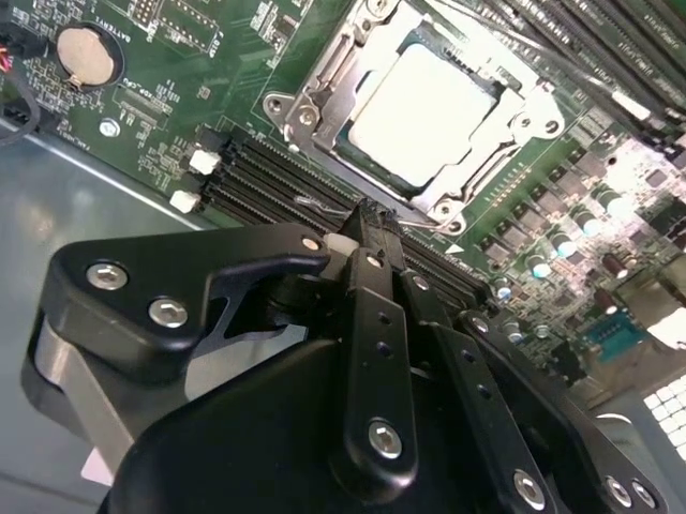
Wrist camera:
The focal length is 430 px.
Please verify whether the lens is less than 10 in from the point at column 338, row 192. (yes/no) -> yes
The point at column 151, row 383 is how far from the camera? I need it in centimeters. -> 6.9
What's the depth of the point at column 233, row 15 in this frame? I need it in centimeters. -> 14.9
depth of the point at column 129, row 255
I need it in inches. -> 3.0
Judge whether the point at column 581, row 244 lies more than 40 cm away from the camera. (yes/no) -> no
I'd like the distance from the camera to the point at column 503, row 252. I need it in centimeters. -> 19.1
